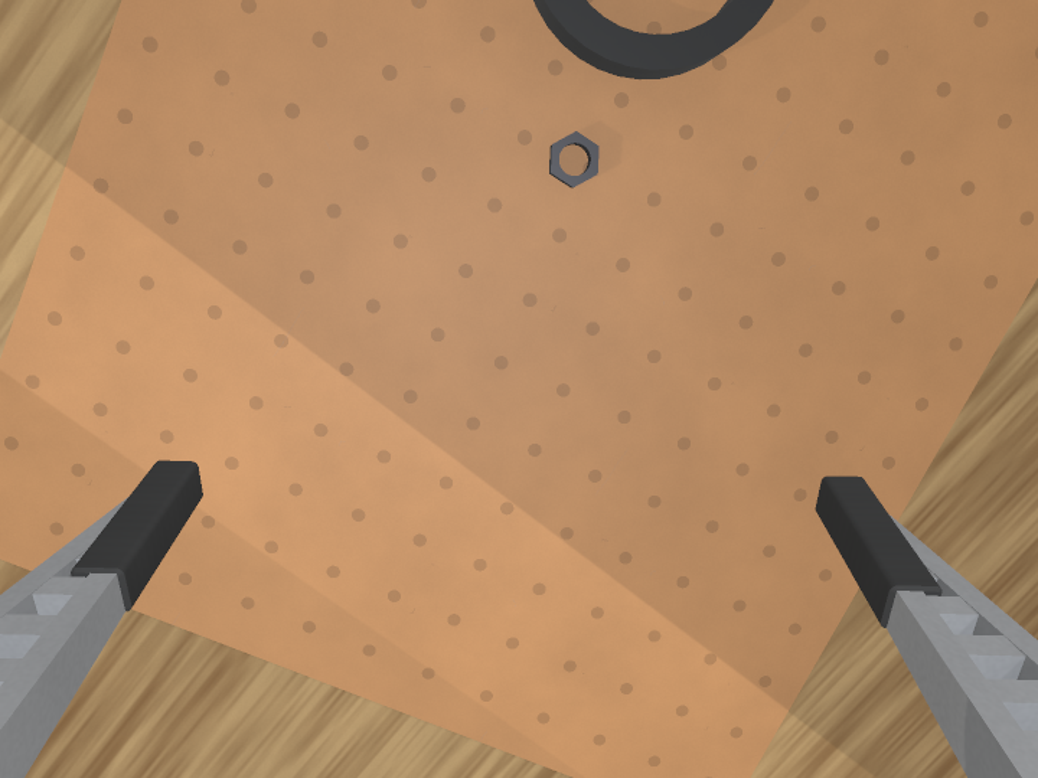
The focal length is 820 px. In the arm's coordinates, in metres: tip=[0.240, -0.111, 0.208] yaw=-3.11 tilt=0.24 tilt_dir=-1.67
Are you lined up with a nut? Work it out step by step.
Nut: pixel (590, 151)
Spot straight below the gripper: (497, 316)
Gap right in the image ≈ 0.036 m
Gap up in the image ≈ 0.069 m
Image right, in the arm's axes = (cos(yaw), sin(yaw)) = (cos(-3.11), sin(-3.11)) = (-1.000, -0.032)
Image up, in the arm's axes = (-sin(yaw), cos(yaw)) = (0.032, -1.000)
Move = gap right * image right + gap up * image up = 0.036 * (-1.000, -0.032) + 0.069 * (0.032, -1.000) = (-0.034, -0.070) m
Target = tip + move = (0.240, -0.111) + (-0.034, -0.070) = (0.206, -0.181) m
Length of the move = sqrt((-0.034)^2 + (-0.070)^2) = 0.078 m
Lined up (within 0.02 m)? 0.078 >= 0.02, so no
